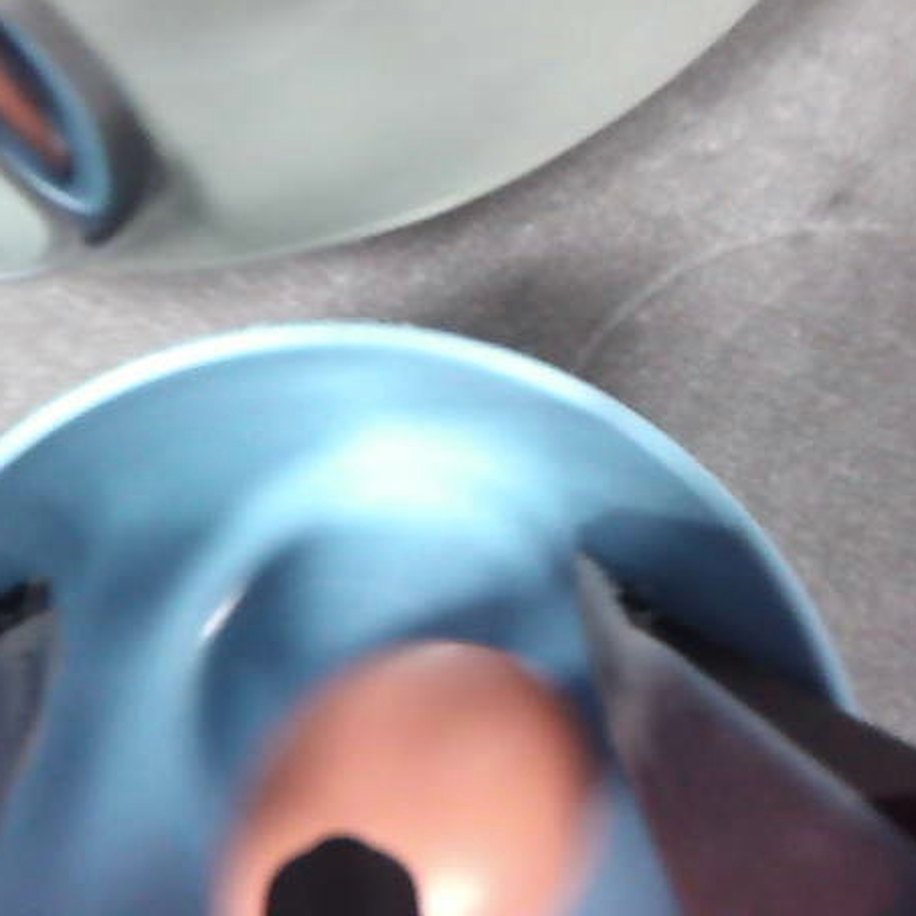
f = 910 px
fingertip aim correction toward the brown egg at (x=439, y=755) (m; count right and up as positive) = +0.014, -0.008
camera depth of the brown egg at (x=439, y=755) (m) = 0.116
